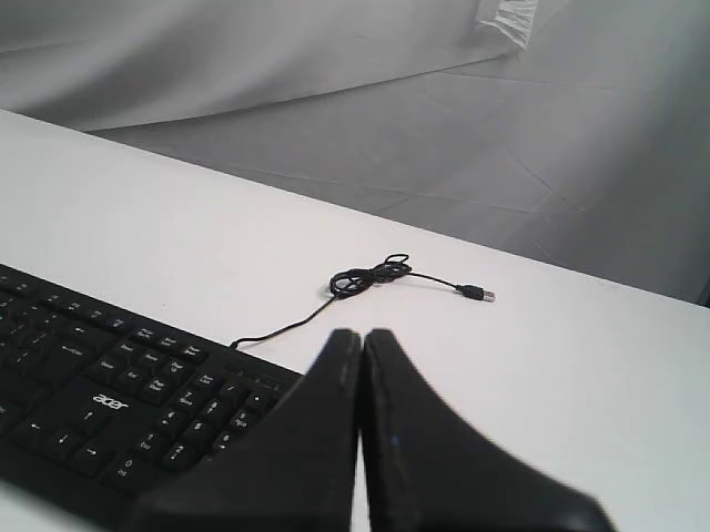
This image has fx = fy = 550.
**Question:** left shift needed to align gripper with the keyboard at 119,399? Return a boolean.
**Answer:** true

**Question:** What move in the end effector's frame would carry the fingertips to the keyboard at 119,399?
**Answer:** left by 14.6 cm, down by 13.7 cm, forward by 18.8 cm

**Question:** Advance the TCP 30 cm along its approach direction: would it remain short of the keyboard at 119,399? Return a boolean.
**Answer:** false

